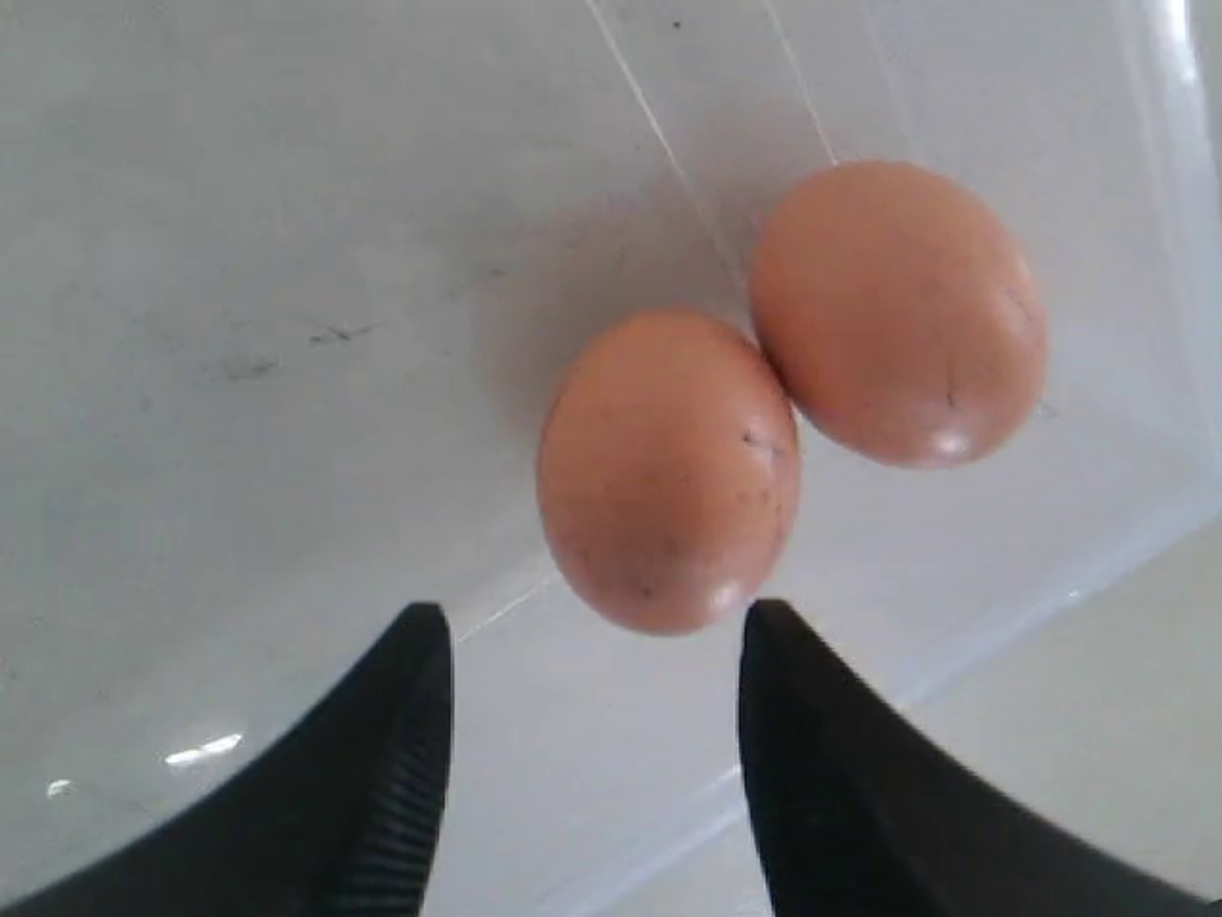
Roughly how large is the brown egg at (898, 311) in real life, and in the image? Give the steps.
True size ≈ 5.0 cm
Opposite edges: (819, 172), (981, 456)
Size in the image = √((981 − 819)² + (456 − 172)²) = 327 px
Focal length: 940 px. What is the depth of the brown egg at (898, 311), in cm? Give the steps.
Depth = focal length × true size ÷ size in the image = 940 × 5.0 ÷ 327 = 14.4 cm
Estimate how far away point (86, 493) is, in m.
0.16
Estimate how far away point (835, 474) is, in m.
0.20
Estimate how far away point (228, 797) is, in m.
0.08
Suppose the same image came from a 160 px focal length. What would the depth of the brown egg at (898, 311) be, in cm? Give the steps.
Depth = focal length × true size ÷ size in the image = 160 × 5.0 ÷ 327 = 2.4 cm
